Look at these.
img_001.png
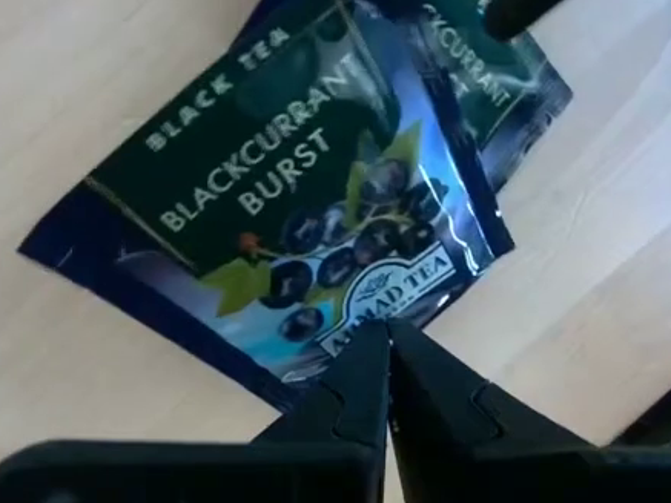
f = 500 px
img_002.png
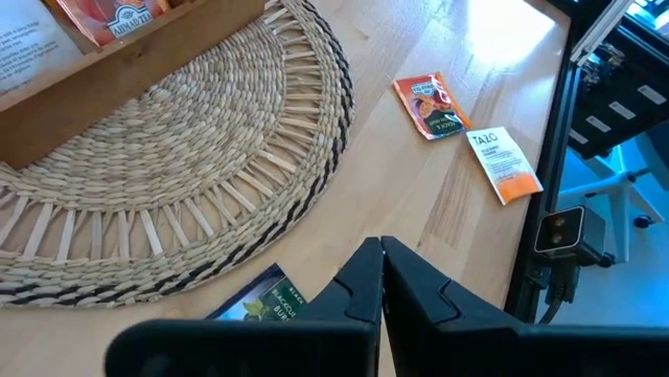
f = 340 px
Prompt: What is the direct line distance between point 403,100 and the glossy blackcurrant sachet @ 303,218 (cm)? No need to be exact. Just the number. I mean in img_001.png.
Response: 3

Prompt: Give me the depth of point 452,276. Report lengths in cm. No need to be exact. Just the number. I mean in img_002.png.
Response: 29

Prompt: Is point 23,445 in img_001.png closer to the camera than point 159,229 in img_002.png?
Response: Yes.

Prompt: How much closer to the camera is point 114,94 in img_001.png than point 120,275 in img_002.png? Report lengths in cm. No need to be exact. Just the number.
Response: 12

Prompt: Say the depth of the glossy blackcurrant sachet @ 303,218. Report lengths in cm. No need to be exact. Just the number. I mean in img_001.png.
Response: 10

